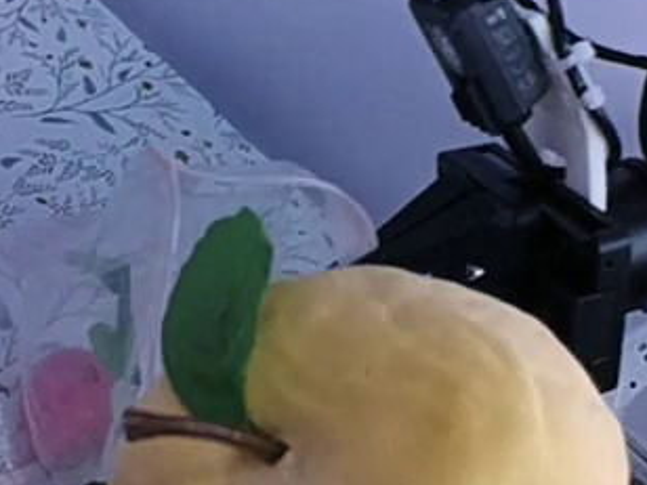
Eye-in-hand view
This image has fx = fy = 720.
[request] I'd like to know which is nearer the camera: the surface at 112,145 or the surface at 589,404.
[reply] The surface at 589,404.
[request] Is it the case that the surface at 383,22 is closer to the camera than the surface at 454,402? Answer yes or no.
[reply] No.
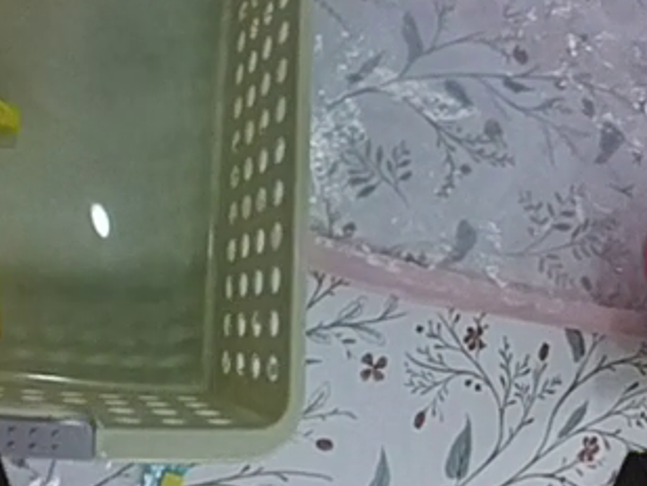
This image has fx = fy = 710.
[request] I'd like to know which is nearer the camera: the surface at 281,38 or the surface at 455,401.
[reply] The surface at 281,38.
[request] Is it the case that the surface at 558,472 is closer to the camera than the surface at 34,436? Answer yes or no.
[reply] No.
